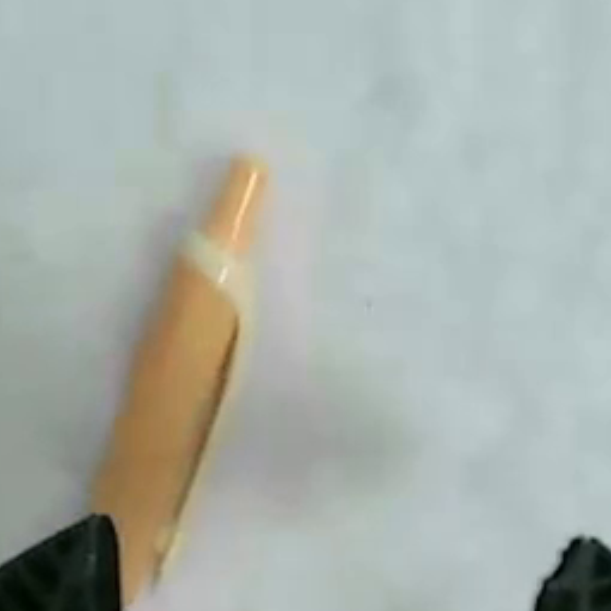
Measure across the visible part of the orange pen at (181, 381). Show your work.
Real size ≈ 1.5 cm
Opposite edges: (132, 365), (227, 397)
Apparent size = √((227 - 132)² + (397 - 365)²) = 100 px
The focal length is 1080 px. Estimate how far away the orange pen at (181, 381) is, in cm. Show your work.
Depth = focal length × real size / apparent size = 1080 × 1.5 / 100 = 16.2 cm
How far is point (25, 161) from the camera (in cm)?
15.3
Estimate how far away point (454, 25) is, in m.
0.144
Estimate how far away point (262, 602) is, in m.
0.166
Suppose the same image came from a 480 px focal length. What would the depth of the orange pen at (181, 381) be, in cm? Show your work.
Depth = focal length × real size / apparent size = 480 × 1.5 / 100 = 7.2 cm
